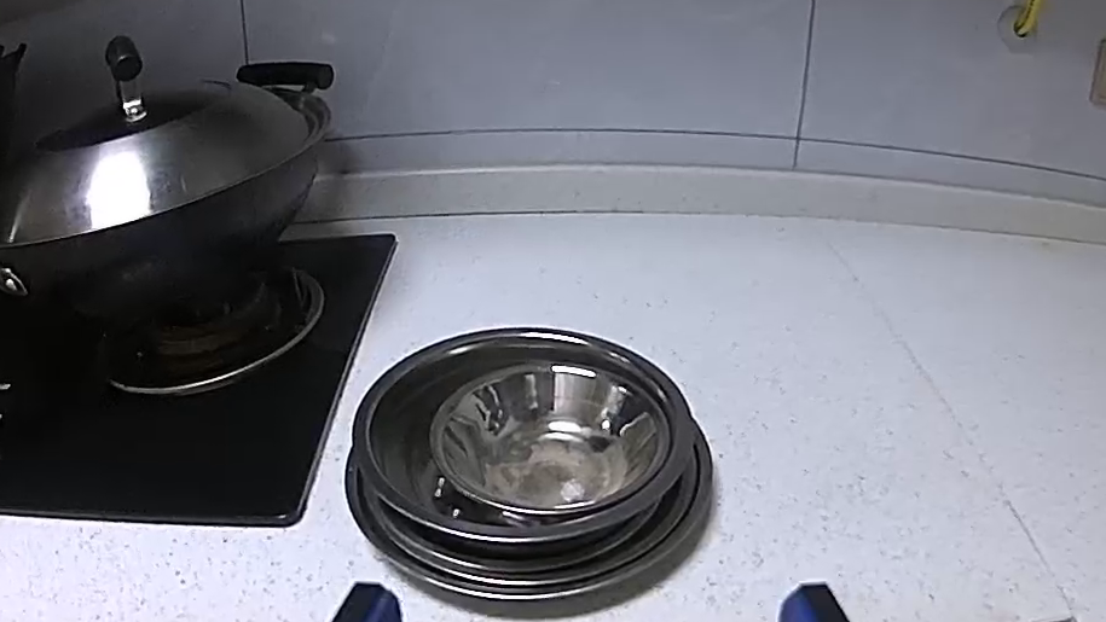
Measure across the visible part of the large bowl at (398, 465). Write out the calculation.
Actual size ≈ 18.6 cm
Edges: (353, 442), (693, 442)
Apparent size = 693 − 353 = 340 px
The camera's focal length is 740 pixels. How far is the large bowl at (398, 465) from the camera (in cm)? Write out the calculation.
Depth = focal length × actual size ÷ apparent size = 740 × 18.6 ÷ 340 = 40.5 cm
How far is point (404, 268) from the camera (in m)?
0.678
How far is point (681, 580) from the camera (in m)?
0.388
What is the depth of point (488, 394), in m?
0.452
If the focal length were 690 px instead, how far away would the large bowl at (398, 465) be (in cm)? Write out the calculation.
Depth = focal length × actual size ÷ apparent size = 690 × 18.6 ÷ 340 = 37.7 cm
